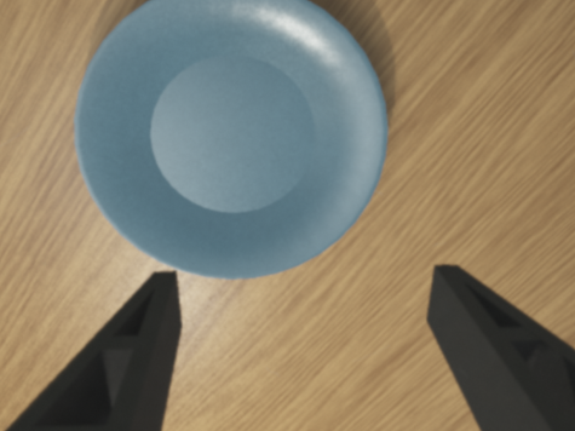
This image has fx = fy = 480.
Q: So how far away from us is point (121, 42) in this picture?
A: 21.3 centimeters
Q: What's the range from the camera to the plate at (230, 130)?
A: 25.2 centimeters
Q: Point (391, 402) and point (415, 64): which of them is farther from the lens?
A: point (391, 402)
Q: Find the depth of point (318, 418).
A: 36.4 centimeters
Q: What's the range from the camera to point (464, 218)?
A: 29.5 centimeters
